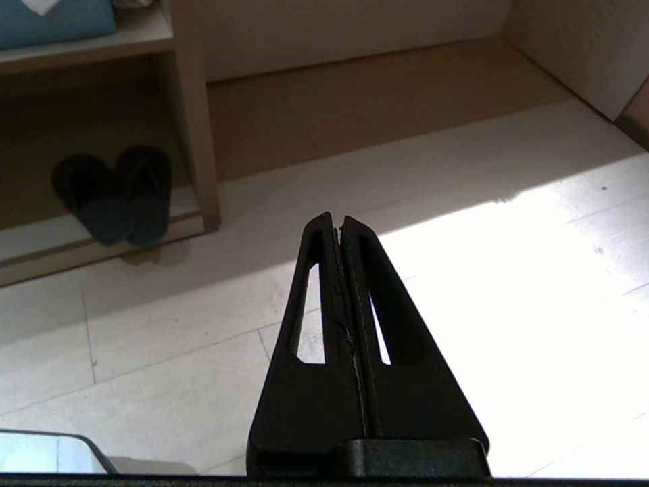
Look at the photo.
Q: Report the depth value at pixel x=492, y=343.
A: ~83.4 centimeters.
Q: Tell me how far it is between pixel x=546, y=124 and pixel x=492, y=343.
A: ~76.1 centimeters.
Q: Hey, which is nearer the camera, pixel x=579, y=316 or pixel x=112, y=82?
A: Pixel x=579, y=316.
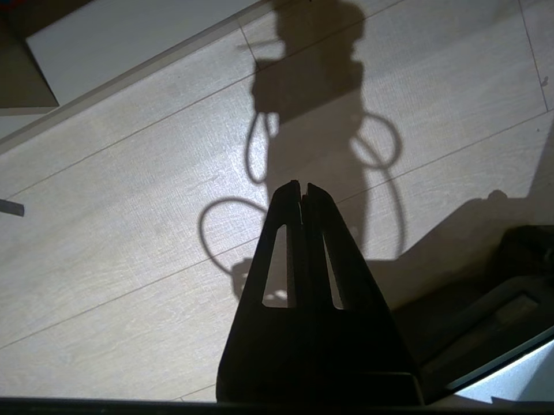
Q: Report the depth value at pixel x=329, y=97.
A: ~47.4 centimeters.
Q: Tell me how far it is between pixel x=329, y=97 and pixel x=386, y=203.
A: ~16.0 centimeters.
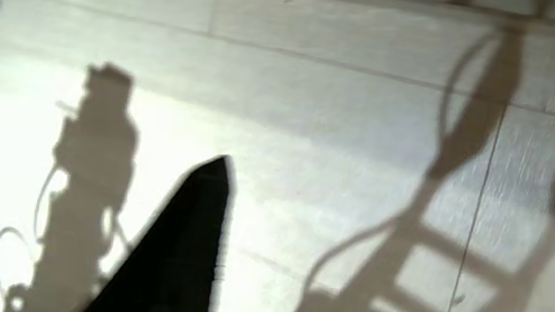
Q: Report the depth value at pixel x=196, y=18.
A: ~59.9 centimeters.
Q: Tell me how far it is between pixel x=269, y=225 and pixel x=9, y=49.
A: ~46.4 centimeters.
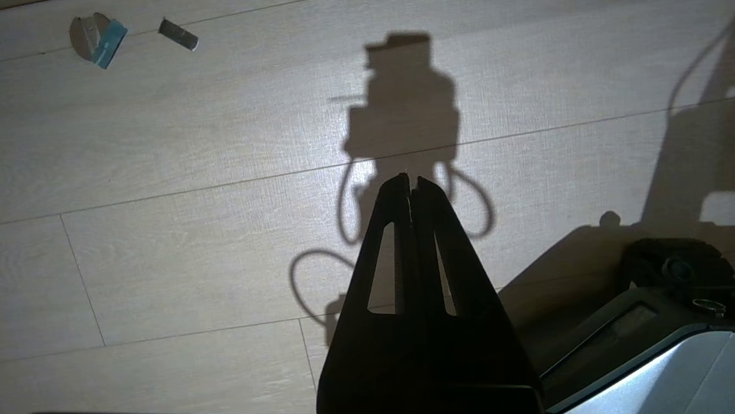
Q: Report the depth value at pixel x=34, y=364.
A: ~60.6 centimeters.
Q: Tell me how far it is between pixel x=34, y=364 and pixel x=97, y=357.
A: ~9.8 centimeters.
